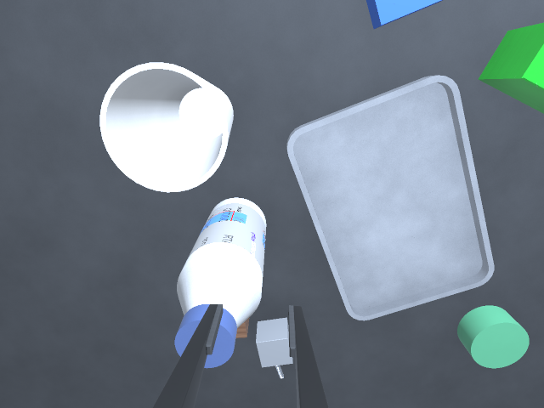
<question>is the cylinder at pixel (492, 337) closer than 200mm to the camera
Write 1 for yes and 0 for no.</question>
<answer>0</answer>
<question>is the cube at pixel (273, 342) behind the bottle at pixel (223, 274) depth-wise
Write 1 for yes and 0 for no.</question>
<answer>1</answer>
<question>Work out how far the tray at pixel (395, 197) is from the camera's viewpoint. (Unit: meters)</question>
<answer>approx. 0.303m</answer>
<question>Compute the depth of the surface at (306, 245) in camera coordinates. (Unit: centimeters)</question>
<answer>approx. 32.3cm</answer>
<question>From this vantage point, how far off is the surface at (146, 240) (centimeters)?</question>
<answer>approx. 32.3cm</answer>
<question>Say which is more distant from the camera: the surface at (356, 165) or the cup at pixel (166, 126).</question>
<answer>the surface at (356, 165)</answer>
